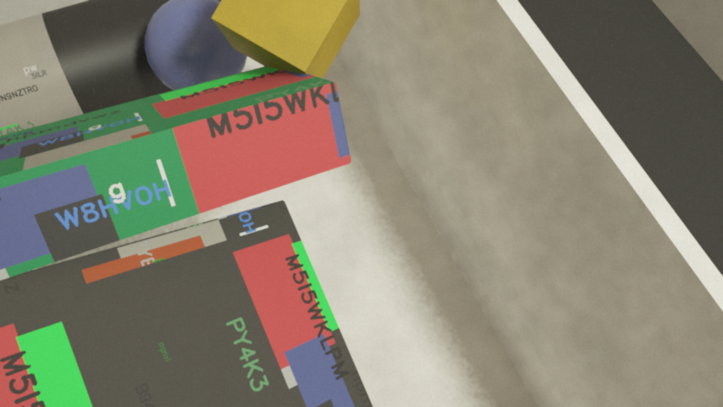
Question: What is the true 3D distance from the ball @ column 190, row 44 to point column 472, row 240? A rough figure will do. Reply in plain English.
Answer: The distance separating the ball @ column 190, row 44 and point column 472, row 240 is roughly 22 centimetres.

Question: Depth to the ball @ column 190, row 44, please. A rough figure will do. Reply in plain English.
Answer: Looking through the camera, the ball @ column 190, row 44 is about 38 centimetres away.

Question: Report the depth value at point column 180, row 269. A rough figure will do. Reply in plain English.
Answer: Point column 180, row 269 lies at roughly 29 centimetres from the camera.

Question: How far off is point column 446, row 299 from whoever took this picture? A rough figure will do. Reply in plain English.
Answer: The estimated depth of point column 446, row 299 from the camera is 46 centimetres.

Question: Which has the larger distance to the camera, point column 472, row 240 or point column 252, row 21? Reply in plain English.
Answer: When point column 472, row 240 and point column 252, row 21 are compared by camera distance, the farther is point column 472, row 240.

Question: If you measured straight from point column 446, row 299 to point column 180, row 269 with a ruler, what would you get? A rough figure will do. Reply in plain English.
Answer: distance from point column 446, row 299 to point column 180, row 269 is roughly 23 centimetres

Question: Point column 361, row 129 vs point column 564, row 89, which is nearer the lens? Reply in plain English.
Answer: Out of point column 361, row 129 and point column 564, row 89, closest to the camera is point column 564, row 89.

